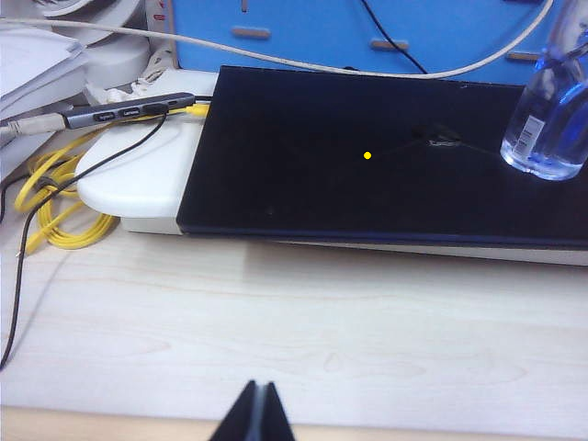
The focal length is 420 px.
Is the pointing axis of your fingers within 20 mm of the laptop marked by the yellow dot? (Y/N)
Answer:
N
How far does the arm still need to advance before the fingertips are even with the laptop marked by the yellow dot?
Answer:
Roughly 222 mm ahead of the tips.
